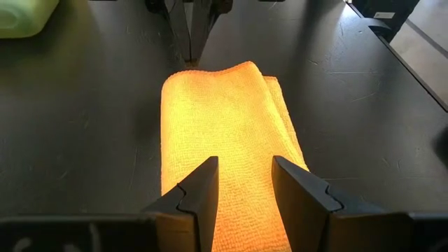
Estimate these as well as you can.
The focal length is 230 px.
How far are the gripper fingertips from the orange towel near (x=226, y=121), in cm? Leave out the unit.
6.0
